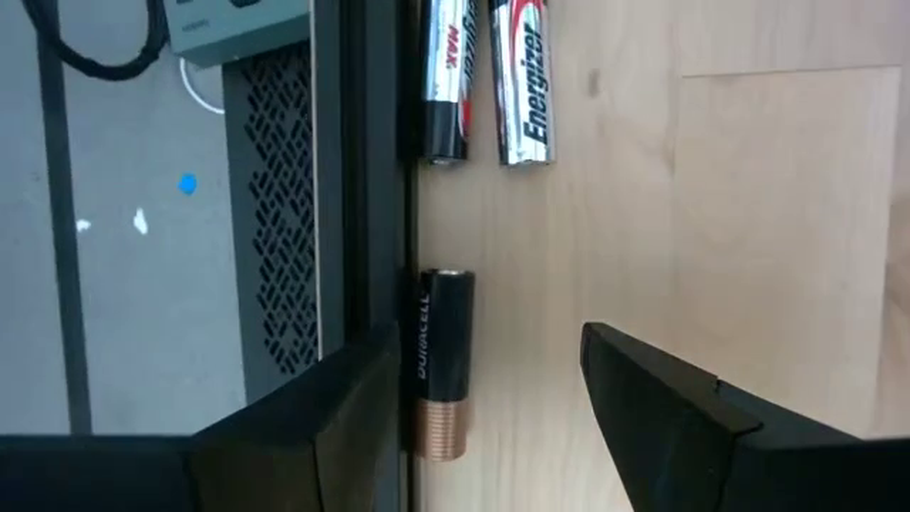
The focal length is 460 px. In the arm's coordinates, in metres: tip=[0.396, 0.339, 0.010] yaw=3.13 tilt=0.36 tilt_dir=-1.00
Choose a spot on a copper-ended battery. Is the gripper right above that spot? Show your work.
Copper-ended battery: pixel (447, 285)
Going straight down, the gripper lands at: (506, 331)
Offset right in the picture ≈ -0.013 m
Offset up in the picture ≈ 0.013 m
Picture right, in the arm's axes = (cos(yaw), sin(yaw)) = (cos(3.13), sin(3.13)) = (-1.000, 0.012)
Picture up, in the arm's axes = (-sin(yaw), cos(yaw)) = (-0.012, -1.000)
Move = offset right · picture right + offset up · picture up = -0.013 · (-1.000, 0.012) + 0.013 · (-0.012, -1.000) = (0.013, -0.013) m
Target = tip + move = (0.396, 0.339) + (0.013, -0.013) = (0.409, 0.326) m
Distance to move = √(0.013² + (-0.013)²) = 0.018 m
Lined up (within 0.02 m)? 0.018 < 0.02, so yes
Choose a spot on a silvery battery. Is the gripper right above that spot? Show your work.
Silvery battery: pixel (519, 26)
Going straight down, the gripper lands at: (506, 331)
Offset right in the picture ≈ 0.004 m
Offset up in the picture ≈ 0.072 m
Picture right, in the arm's axes = (cos(yaw), sin(yaw)) = (cos(3.13), sin(3.13)) = (-1.000, 0.012)
Picture up, in the arm's axes = (-sin(yaw), cos(yaw)) = (-0.012, -1.000)
Move = offset right · picture right + offset up · picture up = 0.004 · (-1.000, 0.012) + 0.072 · (-0.012, -1.000) = (-0.005, -0.072) m
Target = tip + move = (0.396, 0.339) + (-0.005, -0.072) = (0.391, 0.267) m
Distance to move = √((-0.005)² + (-0.072)²) = 0.072 m
Lined up (within 0.02 m)? 0.072 ≥ 0.02, so no
